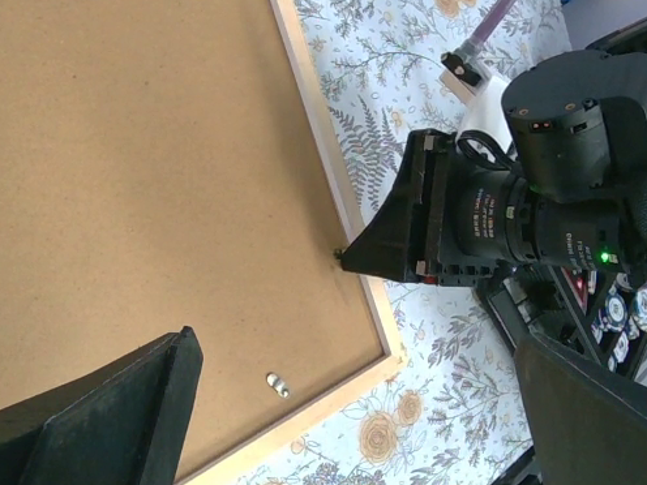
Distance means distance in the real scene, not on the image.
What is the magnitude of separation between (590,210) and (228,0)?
0.293 m

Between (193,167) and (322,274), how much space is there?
12.5cm

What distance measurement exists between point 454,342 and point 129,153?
32.5 cm

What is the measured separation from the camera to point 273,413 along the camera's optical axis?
39.3cm

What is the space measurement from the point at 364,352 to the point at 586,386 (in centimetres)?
35.8

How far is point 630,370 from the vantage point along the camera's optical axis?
0.621m

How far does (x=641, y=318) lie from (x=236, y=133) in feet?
1.712

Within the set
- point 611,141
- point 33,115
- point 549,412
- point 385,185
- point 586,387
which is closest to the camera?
point 586,387

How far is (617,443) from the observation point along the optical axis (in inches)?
3.34

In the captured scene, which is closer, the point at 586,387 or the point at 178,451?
the point at 586,387

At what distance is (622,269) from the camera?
28.7 cm

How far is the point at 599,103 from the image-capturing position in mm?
240

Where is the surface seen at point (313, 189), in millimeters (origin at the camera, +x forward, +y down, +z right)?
(439, -40, -7)

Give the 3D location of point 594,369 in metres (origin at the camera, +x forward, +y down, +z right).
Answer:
(0.107, 0.025, 0.054)

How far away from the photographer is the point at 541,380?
0.405 ft

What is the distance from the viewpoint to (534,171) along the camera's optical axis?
0.276 m

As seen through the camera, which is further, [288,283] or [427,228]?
[288,283]

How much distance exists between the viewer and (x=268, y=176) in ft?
1.367

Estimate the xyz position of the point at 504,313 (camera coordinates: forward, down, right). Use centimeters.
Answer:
(53.9, 7.0, 17.8)

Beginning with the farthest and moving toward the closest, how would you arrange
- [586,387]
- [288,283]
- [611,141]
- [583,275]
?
[583,275]
[288,283]
[611,141]
[586,387]

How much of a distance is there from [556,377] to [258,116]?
13.47 inches

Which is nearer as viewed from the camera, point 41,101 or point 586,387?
point 586,387

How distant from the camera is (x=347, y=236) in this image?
452 millimetres
